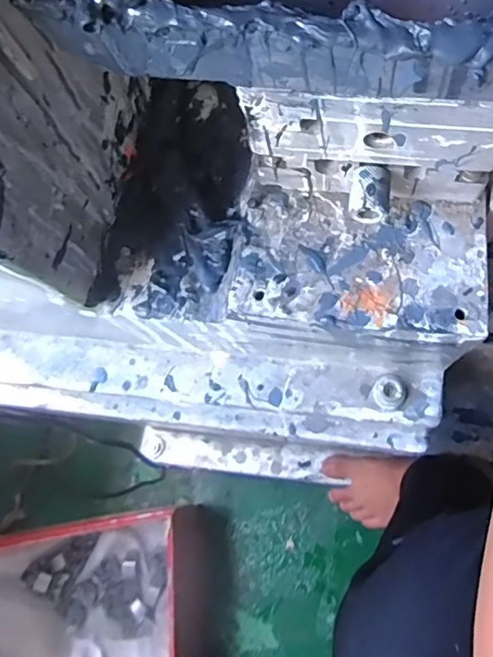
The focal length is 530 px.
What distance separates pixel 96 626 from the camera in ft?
3.079

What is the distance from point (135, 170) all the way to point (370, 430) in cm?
21.8

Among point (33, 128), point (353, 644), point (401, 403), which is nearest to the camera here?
point (33, 128)

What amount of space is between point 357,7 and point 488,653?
1.158ft

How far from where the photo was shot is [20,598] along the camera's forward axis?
966 millimetres

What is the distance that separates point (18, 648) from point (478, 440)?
73.5 cm

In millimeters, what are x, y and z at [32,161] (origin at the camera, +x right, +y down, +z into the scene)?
(-79, -67, 207)

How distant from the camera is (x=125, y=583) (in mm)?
959

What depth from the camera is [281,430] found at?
14.64 inches

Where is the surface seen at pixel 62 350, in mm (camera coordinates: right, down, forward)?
(-112, 4, 374)

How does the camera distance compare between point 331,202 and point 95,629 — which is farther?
point 95,629

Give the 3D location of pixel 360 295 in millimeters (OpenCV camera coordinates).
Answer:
(52, -18, 237)

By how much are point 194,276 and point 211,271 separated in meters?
0.011

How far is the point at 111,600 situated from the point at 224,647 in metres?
0.193

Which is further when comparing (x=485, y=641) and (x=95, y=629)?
(x=95, y=629)

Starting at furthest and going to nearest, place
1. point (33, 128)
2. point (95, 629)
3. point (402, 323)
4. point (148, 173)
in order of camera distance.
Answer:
point (95, 629)
point (148, 173)
point (402, 323)
point (33, 128)

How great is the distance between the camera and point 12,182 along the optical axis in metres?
0.199

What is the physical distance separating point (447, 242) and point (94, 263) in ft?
0.556

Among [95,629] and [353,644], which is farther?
[95,629]

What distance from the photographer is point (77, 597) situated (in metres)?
0.965

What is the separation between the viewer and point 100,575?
968 mm

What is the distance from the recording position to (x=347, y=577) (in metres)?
0.965

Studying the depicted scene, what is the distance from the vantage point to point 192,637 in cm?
99.4
